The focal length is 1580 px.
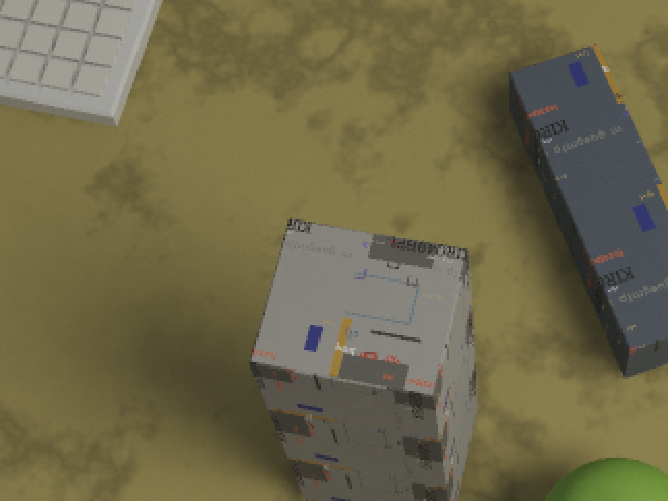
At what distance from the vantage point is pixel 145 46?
90.7 centimetres

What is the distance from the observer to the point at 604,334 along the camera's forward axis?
806 millimetres

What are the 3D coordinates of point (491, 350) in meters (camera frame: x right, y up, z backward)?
(0.081, -0.051, -0.808)

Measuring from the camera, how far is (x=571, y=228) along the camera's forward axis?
802 mm

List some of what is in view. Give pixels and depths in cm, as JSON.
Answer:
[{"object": "box", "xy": [371, 369], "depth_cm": 61.0}]

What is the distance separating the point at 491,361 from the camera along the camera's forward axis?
80.6 centimetres

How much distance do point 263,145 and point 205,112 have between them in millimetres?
40

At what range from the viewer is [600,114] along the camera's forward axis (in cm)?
81.7

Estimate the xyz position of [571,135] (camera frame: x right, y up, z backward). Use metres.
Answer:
(0.123, 0.059, -0.813)

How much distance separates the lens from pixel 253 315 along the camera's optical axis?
83.0 cm

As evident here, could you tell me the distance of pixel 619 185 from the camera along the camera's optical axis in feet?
2.619

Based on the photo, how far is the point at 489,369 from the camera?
2.637 ft
